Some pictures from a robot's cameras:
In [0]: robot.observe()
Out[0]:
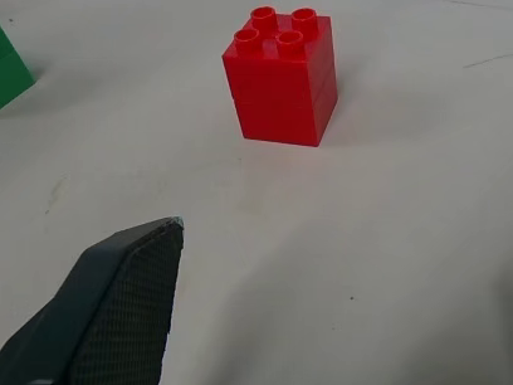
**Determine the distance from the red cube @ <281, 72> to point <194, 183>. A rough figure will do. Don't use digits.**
five centimetres

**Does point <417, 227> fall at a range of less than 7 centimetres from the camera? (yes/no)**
no

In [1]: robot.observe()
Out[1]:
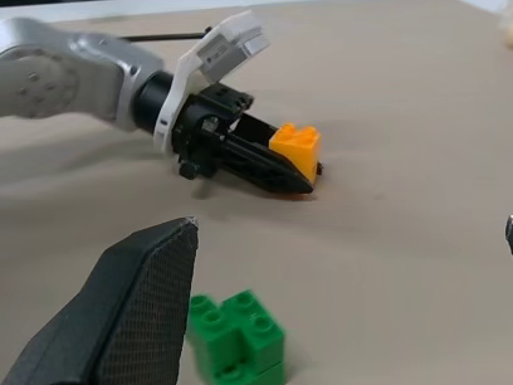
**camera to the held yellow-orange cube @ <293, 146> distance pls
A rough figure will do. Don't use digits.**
thirty-five centimetres

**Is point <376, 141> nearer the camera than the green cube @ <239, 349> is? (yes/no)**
no

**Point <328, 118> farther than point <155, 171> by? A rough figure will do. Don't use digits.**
seven centimetres

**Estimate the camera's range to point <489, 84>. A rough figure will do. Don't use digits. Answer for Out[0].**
eighteen centimetres

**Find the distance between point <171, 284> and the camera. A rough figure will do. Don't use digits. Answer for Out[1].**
nine centimetres

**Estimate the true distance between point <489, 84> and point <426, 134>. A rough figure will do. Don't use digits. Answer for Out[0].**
four centimetres

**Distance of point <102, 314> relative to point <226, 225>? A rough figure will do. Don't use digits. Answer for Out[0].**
nine centimetres

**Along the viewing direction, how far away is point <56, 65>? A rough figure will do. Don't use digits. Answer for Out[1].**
thirty-four centimetres

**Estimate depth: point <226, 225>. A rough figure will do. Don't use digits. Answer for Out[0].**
sixteen centimetres

